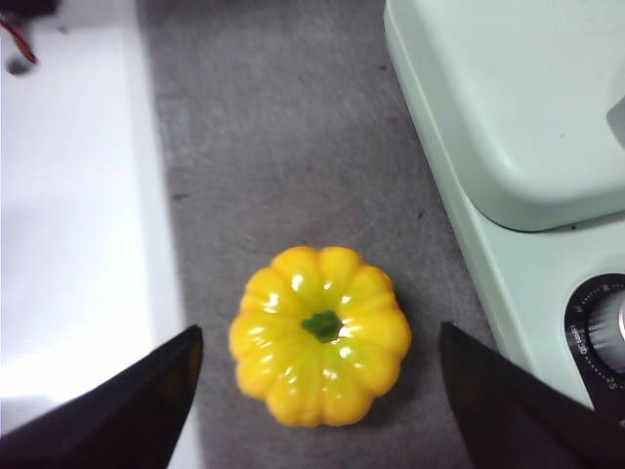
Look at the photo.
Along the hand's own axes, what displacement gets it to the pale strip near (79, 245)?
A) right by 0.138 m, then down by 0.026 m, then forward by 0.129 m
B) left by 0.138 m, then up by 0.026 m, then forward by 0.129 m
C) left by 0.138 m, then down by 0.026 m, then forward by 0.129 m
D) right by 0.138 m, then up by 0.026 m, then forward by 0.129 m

C)

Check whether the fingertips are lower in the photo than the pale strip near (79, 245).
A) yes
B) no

A)

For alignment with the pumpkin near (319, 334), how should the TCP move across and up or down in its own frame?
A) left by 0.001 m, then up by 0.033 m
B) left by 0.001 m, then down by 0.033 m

B)

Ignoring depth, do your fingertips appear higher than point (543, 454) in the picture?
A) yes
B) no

A)

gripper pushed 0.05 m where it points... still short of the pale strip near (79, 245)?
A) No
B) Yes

B)

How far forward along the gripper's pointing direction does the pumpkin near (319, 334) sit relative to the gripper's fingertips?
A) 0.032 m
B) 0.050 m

B)

